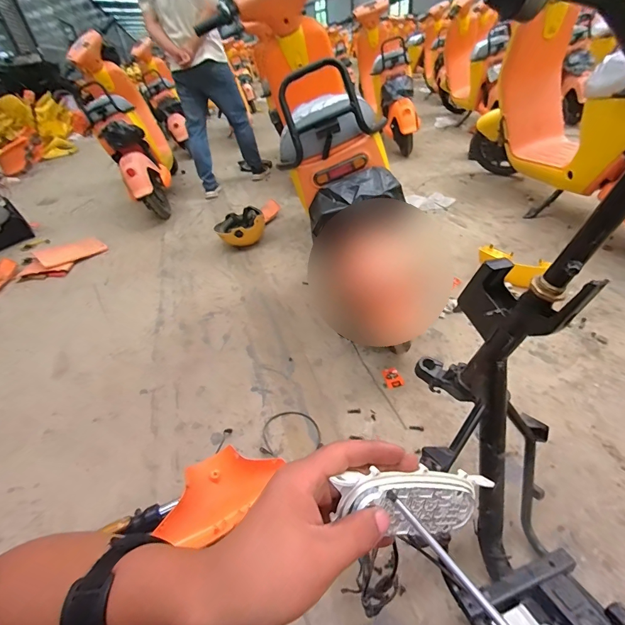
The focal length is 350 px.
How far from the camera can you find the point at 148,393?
1.120 m

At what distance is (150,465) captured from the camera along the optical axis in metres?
0.902

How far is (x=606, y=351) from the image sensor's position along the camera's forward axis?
3.619 feet

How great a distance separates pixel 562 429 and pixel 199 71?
252.9cm

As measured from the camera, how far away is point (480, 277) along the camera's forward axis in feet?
1.796

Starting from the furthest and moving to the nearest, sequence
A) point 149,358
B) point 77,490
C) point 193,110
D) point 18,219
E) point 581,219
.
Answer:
point 193,110 → point 18,219 → point 581,219 → point 149,358 → point 77,490

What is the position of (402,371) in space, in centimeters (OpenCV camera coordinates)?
(28.2, 18.7, 110.8)

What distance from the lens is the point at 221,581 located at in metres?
0.209

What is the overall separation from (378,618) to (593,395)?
0.810 m

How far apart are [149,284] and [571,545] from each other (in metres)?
1.695

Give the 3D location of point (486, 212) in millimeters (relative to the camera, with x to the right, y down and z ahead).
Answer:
(957, -552, 1938)

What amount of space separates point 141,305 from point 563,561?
1545mm

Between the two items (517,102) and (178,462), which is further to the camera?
(517,102)

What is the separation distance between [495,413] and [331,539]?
1.596ft

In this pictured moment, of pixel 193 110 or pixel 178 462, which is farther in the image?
pixel 193 110

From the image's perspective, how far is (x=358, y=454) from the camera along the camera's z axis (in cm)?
25.0

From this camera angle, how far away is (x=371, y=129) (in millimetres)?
934

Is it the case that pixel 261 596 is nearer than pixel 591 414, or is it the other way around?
pixel 261 596

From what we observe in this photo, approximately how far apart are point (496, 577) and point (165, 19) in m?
2.817

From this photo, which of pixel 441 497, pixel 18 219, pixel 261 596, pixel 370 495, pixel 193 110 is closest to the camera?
pixel 261 596

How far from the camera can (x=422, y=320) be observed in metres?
1.272

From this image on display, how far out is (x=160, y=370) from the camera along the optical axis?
1.197 m

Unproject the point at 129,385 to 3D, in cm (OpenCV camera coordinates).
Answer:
(-60.0, 24.1, 115.6)
